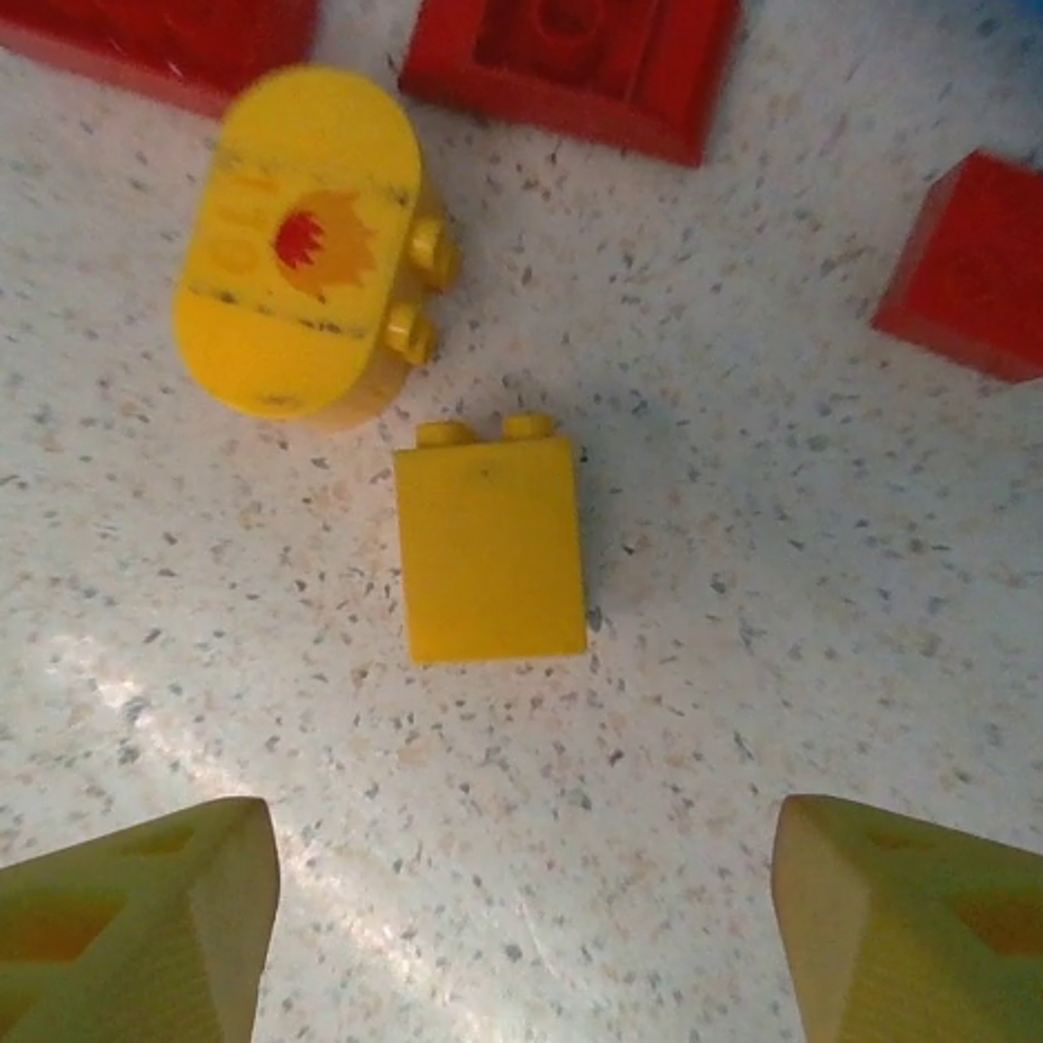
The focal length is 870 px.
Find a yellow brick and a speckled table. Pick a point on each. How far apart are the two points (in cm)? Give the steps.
Yellow brick: pixel (490, 543), depth ≈ 15.3 cm
Speckled table: pixel (910, 599), depth ≈ 17.8 cm
Gap across the image ≈ 8.6 cm
Depth gap = 17.8 - 15.3 = 2.5 cm
Straight-line distance = √(gap across the image² + depth gap²) = √(8.6² + 2.5²) = 9.0 cm
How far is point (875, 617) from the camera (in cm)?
17.9
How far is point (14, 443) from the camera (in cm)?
19.2
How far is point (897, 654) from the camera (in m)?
0.178
